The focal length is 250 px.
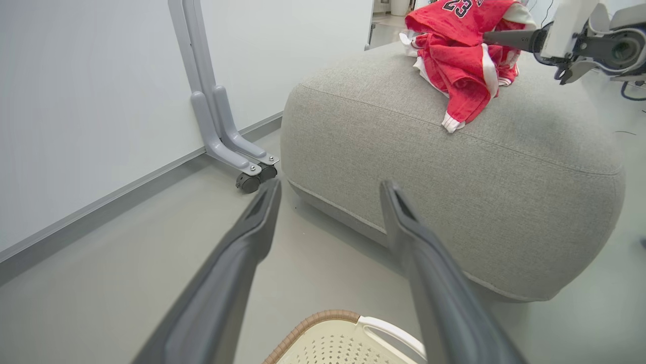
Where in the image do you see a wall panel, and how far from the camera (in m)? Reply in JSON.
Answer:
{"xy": [101, 101], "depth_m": 0.482}

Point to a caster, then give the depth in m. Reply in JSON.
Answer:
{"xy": [250, 182], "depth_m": 0.681}

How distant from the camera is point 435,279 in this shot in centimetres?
6.9

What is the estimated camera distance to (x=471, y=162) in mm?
330

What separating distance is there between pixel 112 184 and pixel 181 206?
0.158m

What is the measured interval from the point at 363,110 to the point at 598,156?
0.310 m

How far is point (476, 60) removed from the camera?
0.325 metres

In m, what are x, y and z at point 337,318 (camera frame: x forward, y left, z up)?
(0.313, -0.019, -0.183)

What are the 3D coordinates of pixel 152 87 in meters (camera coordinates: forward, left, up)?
(0.555, 0.389, 0.198)

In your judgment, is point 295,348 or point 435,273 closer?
point 435,273

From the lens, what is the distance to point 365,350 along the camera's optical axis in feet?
1.080

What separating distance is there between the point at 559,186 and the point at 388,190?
325mm

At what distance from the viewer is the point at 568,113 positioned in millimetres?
347

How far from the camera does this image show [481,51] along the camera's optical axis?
13.05 inches

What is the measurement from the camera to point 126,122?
0.533 m

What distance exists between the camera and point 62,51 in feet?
1.326

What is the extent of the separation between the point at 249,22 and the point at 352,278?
725 mm

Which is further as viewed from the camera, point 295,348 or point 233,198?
point 233,198

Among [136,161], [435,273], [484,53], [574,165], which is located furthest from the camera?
[136,161]
